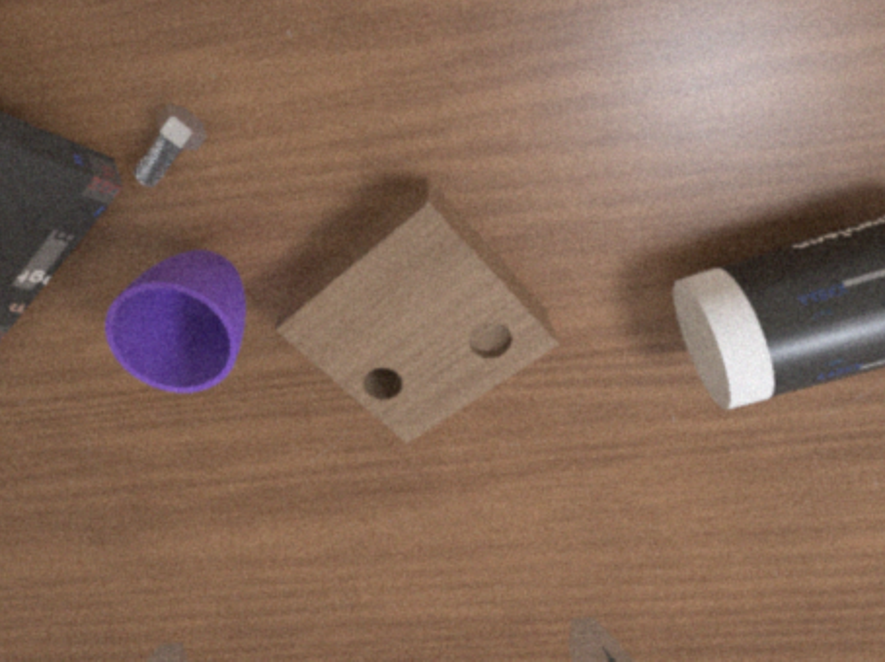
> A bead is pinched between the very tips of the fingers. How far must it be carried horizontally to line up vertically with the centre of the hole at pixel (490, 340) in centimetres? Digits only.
4.5
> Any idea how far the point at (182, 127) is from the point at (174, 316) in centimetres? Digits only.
8.6
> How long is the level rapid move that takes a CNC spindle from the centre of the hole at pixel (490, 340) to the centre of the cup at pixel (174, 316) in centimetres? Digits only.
12.4
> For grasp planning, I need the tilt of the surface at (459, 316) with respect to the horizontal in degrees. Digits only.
0
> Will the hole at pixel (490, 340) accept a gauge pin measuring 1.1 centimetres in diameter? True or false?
true
